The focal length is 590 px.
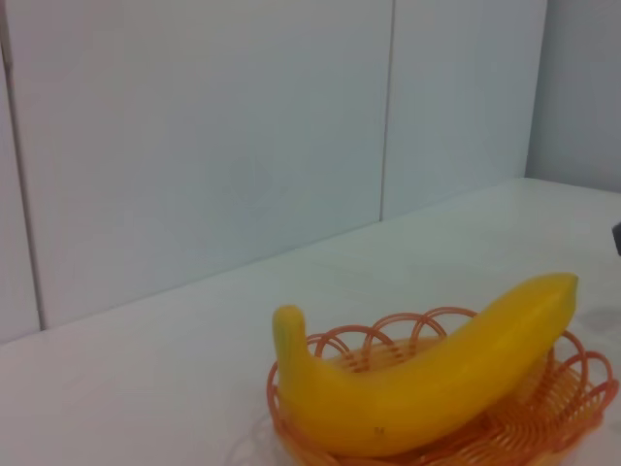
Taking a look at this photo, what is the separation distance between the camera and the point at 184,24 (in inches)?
16.95

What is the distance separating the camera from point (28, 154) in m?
0.376

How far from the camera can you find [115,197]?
0.427 meters

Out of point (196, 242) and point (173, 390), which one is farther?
point (196, 242)

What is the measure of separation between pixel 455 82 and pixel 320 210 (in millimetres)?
263

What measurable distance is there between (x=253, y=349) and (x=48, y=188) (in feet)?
0.565

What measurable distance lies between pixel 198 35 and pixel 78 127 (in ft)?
0.377

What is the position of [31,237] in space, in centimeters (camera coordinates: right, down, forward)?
(-17.9, 0.1, 39.3)

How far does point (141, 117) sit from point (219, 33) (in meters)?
0.092

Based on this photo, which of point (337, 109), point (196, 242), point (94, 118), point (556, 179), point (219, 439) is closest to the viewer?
point (219, 439)

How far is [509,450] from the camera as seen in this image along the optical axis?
29.3cm

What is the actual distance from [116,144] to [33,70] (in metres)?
0.072

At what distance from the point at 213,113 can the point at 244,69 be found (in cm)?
4.5

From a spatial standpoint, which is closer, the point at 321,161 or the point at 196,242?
the point at 196,242

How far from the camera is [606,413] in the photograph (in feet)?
1.121

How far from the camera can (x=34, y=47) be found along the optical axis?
361mm

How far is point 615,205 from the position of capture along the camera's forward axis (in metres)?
0.780

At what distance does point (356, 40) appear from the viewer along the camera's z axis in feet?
1.867

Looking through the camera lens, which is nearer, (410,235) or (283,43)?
(283,43)

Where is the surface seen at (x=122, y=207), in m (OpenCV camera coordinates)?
(-0.132, -0.021, 0.433)

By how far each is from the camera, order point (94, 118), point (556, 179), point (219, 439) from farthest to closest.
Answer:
point (556, 179) → point (94, 118) → point (219, 439)

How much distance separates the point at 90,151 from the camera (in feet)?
1.326

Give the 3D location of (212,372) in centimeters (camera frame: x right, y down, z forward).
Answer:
(-5.8, 8.7, 37.6)
